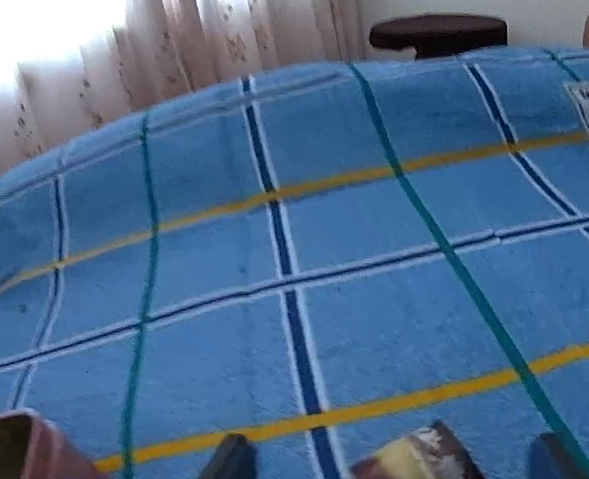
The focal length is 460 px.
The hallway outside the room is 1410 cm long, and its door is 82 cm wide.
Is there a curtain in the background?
Yes, a pale patterned curtain hangs in the background.
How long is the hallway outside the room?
The hallway is 1410 cm long.
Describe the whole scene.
A blue cloth with crossing stripes covers most of the view. Behind it are a bright, patterned curtain and a dark, rounded seat or tabletop. Part of a pinkish container and a partly hidden yellow and brown item show along the bottom, near two dark gripper tips.
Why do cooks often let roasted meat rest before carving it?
Resting helps the meat keep more of its juices when it is cut.
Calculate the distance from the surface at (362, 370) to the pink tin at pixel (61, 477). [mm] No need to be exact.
114 millimetres
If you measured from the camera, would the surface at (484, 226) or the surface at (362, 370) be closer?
The surface at (362, 370)
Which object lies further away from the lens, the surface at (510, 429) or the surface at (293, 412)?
The surface at (293, 412)
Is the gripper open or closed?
It looks open.
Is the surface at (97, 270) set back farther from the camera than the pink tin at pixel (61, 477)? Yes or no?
Yes
